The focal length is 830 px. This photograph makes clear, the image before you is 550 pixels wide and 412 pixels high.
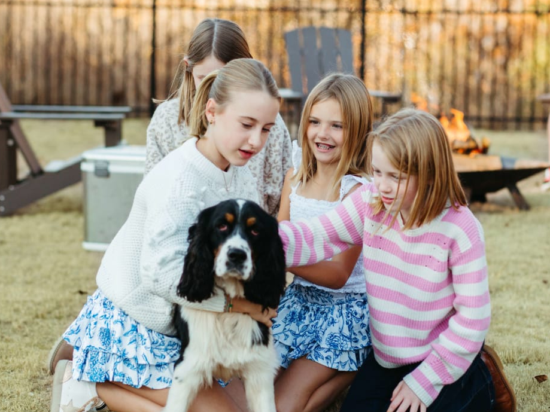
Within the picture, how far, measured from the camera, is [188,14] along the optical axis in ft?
61.9

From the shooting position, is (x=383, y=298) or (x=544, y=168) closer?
(x=383, y=298)

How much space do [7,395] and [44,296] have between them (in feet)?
4.62

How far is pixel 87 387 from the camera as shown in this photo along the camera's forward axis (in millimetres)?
2946

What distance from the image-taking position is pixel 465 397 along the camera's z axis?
2981 millimetres

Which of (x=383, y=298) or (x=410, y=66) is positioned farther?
(x=410, y=66)

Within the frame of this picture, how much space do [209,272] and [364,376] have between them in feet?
3.04

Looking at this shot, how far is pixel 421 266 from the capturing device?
2908 mm

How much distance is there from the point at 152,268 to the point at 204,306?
0.70 ft

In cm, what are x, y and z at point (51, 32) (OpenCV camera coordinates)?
(-429, -333, 1620)

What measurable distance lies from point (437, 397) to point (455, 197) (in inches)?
28.0

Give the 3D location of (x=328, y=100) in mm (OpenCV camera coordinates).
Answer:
(215, -422, 3325)

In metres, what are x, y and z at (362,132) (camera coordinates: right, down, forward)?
(0.35, -0.30, 3.37)

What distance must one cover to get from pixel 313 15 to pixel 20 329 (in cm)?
1470

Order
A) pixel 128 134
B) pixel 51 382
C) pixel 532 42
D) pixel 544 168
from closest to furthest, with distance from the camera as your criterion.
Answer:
pixel 51 382 < pixel 544 168 < pixel 128 134 < pixel 532 42

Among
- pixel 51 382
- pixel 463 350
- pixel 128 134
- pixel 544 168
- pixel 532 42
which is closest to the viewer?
pixel 463 350

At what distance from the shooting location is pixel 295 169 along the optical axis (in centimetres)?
359

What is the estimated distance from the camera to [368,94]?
3419 mm

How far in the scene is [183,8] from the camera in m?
14.8

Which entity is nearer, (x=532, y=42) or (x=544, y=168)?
(x=544, y=168)

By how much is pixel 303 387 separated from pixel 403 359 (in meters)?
0.41

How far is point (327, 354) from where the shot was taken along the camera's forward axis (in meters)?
3.22

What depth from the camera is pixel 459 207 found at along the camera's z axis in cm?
290
